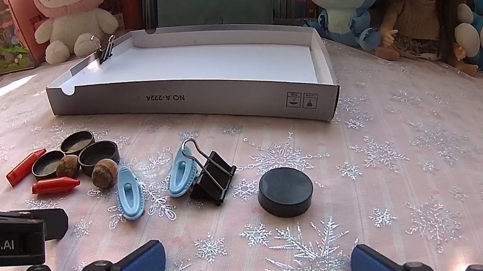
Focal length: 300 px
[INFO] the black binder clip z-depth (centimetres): 18.6
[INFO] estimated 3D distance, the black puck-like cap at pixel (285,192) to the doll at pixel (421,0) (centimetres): 46.0
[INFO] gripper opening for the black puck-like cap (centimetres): 3.2
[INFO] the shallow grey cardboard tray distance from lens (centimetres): 25.3
